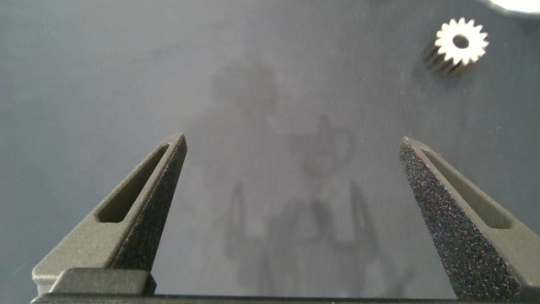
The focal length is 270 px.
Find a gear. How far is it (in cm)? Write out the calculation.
Pixel: (456, 50)
Edges: (437, 34), (476, 60)
Span in the image = √((476 - 437)² + (60 - 34)²) = 47 px
True span ≈ 3.9 cm
Distance = focal length × true span / span in the image = 270 × 3.9 / 47 = 22.4 cm
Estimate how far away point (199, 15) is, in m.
0.29
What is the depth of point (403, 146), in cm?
12.3
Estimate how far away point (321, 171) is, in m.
0.25
